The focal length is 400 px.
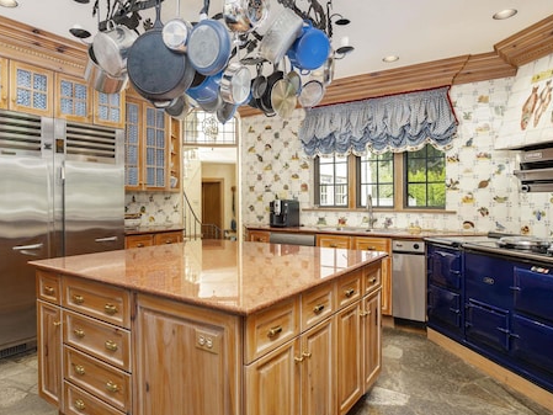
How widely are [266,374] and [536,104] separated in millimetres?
3187

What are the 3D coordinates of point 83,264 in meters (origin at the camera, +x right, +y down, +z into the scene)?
(-1.05, 0.30, 2.11)

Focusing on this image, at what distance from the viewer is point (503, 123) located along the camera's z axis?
3.69 metres

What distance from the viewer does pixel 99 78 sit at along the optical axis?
7.26ft

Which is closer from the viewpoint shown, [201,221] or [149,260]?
[149,260]

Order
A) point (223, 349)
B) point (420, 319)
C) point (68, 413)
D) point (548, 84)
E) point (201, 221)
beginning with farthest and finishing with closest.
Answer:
point (201, 221), point (420, 319), point (548, 84), point (68, 413), point (223, 349)

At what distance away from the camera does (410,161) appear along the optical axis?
15.1ft

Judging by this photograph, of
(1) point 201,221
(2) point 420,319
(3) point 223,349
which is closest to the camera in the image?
(3) point 223,349

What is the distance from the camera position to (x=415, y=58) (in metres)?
4.01

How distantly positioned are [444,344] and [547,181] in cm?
156

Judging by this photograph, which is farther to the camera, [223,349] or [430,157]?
[430,157]

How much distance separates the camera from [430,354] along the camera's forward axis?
3385 mm

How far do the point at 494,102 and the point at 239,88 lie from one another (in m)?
3.01

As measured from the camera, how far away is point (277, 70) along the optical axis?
2316 mm

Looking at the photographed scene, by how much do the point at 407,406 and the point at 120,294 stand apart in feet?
6.08

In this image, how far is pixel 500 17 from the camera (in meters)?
3.08

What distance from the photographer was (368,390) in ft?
8.46

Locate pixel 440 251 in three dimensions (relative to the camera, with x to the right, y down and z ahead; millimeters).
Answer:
(1410, 379, 3572)

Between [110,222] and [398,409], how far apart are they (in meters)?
2.76

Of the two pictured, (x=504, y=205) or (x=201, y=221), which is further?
(x=201, y=221)

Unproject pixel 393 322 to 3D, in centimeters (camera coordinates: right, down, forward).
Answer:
(116, 114, 413)

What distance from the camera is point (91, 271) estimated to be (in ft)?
6.26

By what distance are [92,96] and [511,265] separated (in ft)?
11.9
